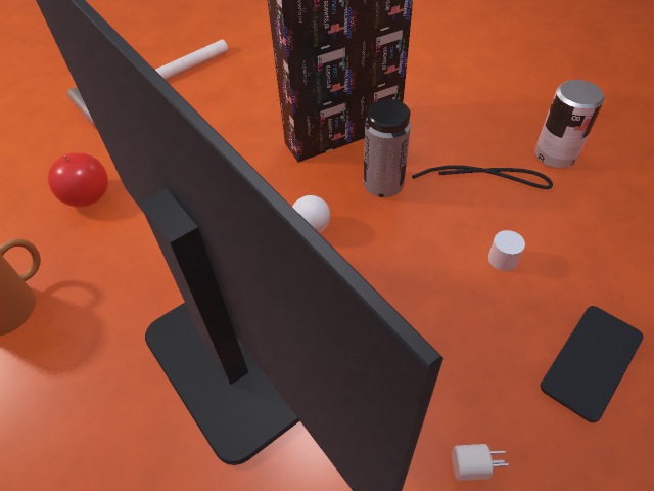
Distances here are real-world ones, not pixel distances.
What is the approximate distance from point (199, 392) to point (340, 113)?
46.4 cm

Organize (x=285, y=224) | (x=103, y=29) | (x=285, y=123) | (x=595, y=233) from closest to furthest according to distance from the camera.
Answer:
(x=285, y=224) → (x=103, y=29) → (x=595, y=233) → (x=285, y=123)

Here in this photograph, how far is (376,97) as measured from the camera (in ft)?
2.762

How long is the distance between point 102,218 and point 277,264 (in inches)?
23.70

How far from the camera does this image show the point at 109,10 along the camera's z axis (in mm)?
1186

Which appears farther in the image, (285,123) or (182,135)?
(285,123)

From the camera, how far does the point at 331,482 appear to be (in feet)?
1.853

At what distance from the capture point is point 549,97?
948mm

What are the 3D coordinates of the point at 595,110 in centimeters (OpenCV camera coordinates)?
(37.8, -18.9, 75.1)

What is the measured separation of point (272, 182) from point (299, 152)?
66 mm

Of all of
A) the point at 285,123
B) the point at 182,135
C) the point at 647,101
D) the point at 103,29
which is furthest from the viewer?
the point at 647,101

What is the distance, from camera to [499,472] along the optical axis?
0.566 meters

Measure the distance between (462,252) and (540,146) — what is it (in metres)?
0.236

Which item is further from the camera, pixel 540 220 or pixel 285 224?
pixel 540 220

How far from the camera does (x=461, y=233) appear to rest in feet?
2.510

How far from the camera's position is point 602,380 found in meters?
0.616

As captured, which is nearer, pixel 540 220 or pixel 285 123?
pixel 540 220

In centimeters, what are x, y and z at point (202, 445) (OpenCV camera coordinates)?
(-13.8, 22.2, 59.3)

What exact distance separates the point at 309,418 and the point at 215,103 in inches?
26.55

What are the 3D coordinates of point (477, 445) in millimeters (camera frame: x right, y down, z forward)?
(157, 208, 556)

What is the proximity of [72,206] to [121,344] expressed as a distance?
254 millimetres

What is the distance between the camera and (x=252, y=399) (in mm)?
613

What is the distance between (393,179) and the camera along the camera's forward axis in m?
0.778
